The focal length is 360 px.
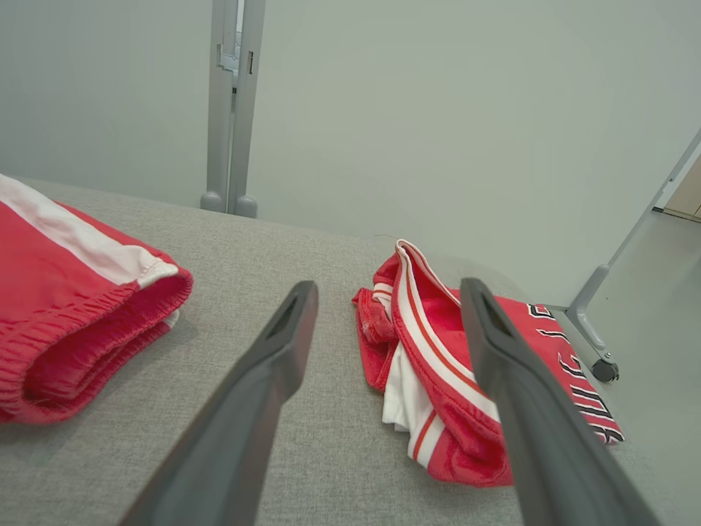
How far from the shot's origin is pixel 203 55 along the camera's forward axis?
1.869ft

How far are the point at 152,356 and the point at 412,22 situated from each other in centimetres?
61.6

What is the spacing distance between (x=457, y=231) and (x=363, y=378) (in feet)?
2.074

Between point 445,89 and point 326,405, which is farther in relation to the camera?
point 445,89

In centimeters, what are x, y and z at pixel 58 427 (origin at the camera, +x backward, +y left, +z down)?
(-17.7, 14.3, 8.1)

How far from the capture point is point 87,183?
2.159ft

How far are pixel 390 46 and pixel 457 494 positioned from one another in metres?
0.634

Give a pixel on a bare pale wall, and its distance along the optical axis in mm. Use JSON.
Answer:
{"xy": [456, 109], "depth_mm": 660}

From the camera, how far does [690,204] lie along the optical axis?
298.4 centimetres

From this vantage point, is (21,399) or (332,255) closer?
(21,399)

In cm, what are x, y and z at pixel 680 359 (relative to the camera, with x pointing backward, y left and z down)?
(-122.0, -122.9, 35.9)

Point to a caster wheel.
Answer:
[604, 370]

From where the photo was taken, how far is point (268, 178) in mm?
703

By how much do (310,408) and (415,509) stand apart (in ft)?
0.263

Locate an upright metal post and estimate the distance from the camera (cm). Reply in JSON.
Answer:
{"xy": [220, 131], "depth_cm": 63.7}

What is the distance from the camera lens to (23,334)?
155 millimetres

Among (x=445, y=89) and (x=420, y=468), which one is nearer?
(x=420, y=468)

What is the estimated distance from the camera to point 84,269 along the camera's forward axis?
200mm

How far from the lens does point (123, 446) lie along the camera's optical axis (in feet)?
0.585

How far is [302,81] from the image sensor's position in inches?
24.04
